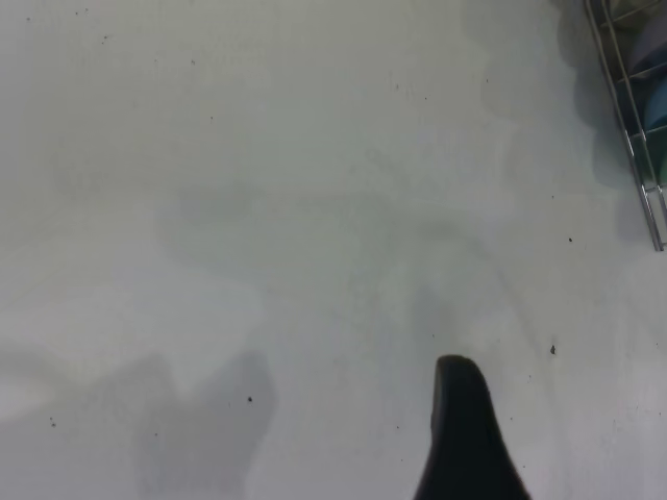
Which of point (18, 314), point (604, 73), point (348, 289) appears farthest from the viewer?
point (604, 73)

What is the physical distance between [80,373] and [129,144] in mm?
69

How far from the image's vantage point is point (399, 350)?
0.252 m

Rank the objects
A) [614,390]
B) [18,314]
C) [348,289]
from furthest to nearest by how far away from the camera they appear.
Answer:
[614,390]
[348,289]
[18,314]

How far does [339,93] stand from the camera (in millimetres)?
254

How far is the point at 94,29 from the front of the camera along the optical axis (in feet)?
0.634

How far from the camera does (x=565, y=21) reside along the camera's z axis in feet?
1.260

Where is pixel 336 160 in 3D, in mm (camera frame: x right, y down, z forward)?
(-2, -37, 247)

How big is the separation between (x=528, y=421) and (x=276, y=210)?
0.532 feet

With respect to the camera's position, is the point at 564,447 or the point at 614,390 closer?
the point at 564,447

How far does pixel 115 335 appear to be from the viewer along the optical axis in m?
0.181

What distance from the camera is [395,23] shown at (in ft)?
0.929

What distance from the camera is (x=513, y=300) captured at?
0.306 metres

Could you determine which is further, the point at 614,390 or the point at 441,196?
the point at 614,390

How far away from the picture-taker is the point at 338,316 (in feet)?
0.769

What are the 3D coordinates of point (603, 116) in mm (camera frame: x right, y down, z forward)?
(161, -87, 396)

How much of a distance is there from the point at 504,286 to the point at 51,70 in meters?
0.211

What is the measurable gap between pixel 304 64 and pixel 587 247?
201 millimetres

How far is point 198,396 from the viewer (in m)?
0.195

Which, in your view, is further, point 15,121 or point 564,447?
point 564,447

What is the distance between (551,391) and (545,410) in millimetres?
11

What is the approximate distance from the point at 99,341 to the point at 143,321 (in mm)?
14

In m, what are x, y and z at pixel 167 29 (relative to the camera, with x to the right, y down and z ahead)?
(-0.056, -0.074, 0.209)
